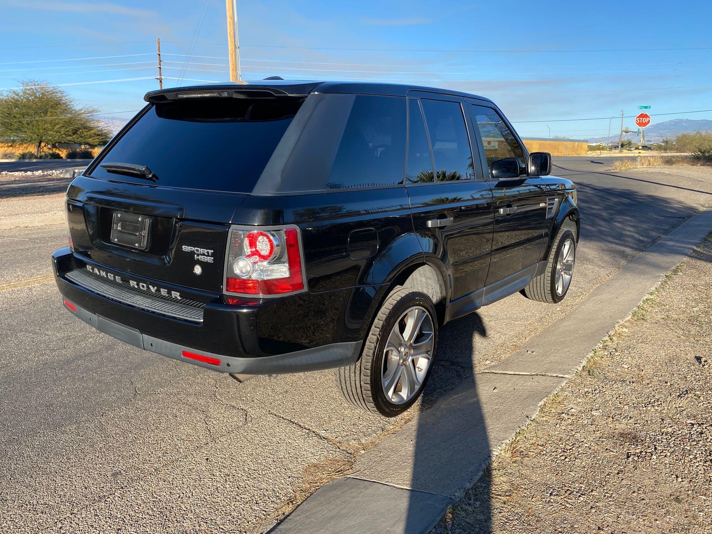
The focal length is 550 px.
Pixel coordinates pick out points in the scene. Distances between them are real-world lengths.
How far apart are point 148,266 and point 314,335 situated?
98cm

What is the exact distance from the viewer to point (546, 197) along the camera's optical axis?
5.19m

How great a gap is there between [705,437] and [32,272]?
23.0 feet

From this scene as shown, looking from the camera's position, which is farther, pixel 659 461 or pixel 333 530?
pixel 659 461

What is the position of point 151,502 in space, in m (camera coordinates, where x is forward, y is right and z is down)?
(2.58, -0.96, 1.10)

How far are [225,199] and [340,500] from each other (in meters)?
1.53

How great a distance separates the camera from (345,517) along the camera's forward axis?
2.43 metres

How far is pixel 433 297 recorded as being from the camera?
149 inches

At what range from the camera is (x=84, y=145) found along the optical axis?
53.1m

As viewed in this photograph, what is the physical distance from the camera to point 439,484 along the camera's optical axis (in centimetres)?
264

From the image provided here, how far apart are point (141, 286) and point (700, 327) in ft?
15.1

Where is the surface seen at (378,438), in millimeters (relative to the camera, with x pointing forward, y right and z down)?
(3186, 129, 991)

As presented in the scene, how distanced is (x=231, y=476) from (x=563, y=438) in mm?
1811

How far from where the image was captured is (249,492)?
265 cm

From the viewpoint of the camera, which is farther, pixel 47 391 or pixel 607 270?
pixel 607 270

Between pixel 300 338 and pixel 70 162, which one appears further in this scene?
pixel 70 162

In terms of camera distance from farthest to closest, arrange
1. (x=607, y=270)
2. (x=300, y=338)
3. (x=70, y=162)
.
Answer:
(x=70, y=162) > (x=607, y=270) > (x=300, y=338)

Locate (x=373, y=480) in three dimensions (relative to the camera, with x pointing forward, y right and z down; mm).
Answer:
(2727, 86, 1057)

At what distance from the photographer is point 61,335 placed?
15.4 feet

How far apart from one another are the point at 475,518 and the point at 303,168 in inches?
72.1

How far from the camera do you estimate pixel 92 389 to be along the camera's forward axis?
371 cm

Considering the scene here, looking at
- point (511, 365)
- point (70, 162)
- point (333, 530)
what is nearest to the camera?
point (333, 530)

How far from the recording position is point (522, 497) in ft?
8.43
